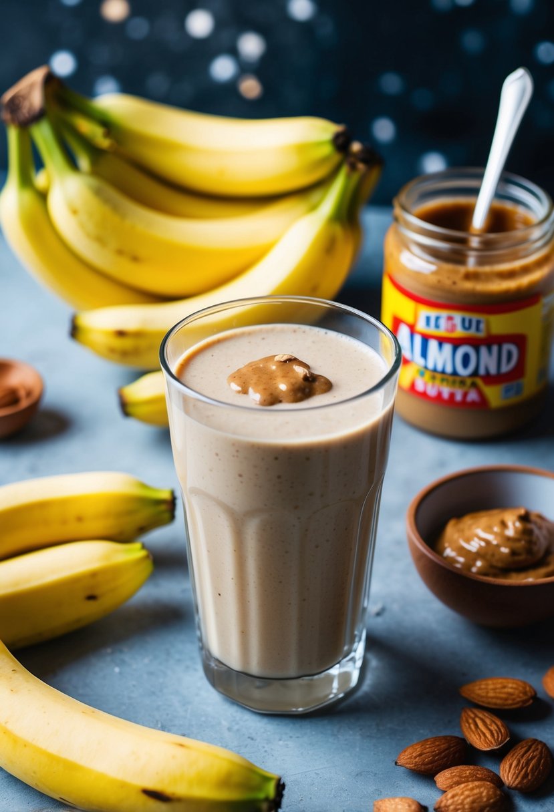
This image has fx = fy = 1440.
Compute the depth of the glass rim near (276,300) in camera coordinates.
Roughly 519 mm.

Which lies at a shorter distance from the camera: the spoon in jar near (502,140) or the tall drinking glass near (281,491)?
The tall drinking glass is closer to the camera.

what depth is the yellow banana near (274,273) at
That's 674 mm.

does the scattered almond near (500,692) sit further than 1000 mm away from the lens
Write 1 for yes and 0 for no.
0

If you stretched a string from the yellow banana near (274,273) straight to the tall drinking glass near (281,491), how long would it be?
They're about 216 mm apart.

Distance of point (270,425) from the lens?
I'd say 469 mm.

Along the camera's depth axis, how much farther is point (394,543) than point (238,415)?
By about 137 mm.

From the camera, how far is point (12,197)?
694 mm or so.

